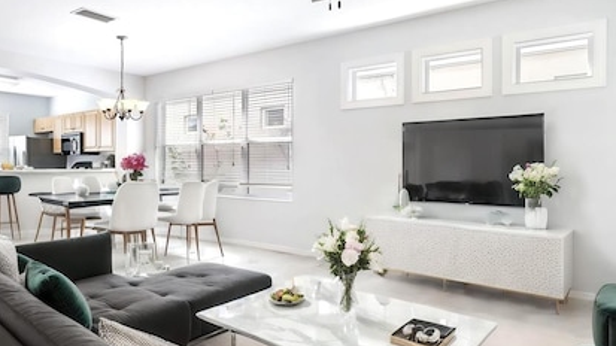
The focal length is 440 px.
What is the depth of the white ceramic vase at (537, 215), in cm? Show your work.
Edge pixels: (536, 198), (536, 229)
True span: about 26.5 cm
Span in pixels = 229 - 198 = 31 px
Distance from the camera = focal length * true span / span in pixels = 440 * 26.5 / 31 = 376.1 cm
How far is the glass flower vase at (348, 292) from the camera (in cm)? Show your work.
Edge pixels: (349, 273), (345, 312)
True span: about 19.5 cm
Span in pixels = sqrt((349 - 345)^2 + (312 - 273)^2) = 39 px
Distance from the camera = focal length * true span / span in pixels = 440 * 19.5 / 39 = 220.0 cm
